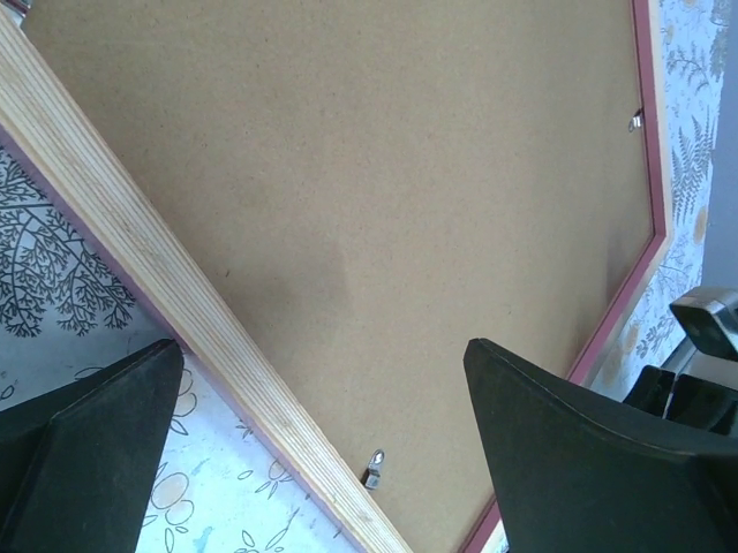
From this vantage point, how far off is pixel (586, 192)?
It's about 31.3 centimetres away.

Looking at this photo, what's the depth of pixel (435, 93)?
Depth: 20.0 centimetres.

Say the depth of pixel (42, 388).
Maybe 12.3 centimetres.

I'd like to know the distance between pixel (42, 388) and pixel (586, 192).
Somewhere around 30.0 centimetres.

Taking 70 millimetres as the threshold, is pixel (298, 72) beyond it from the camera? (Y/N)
Y

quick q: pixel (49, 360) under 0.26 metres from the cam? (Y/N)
Y

